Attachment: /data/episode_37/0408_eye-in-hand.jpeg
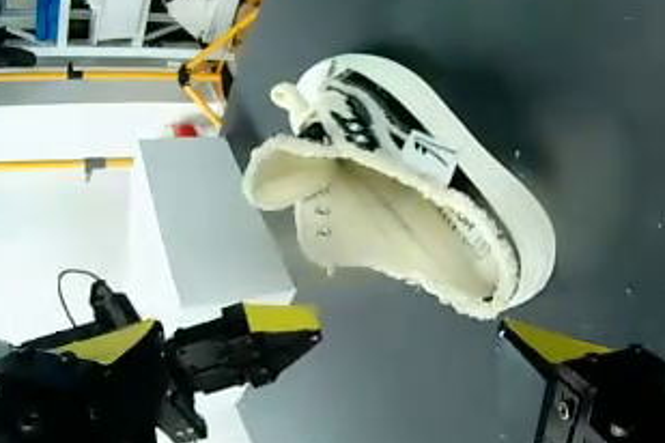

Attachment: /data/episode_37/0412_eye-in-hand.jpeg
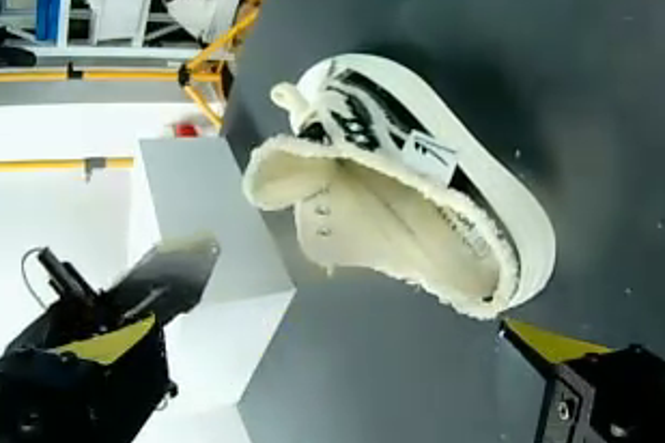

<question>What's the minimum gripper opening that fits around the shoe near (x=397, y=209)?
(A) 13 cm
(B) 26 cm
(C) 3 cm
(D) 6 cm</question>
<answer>A</answer>
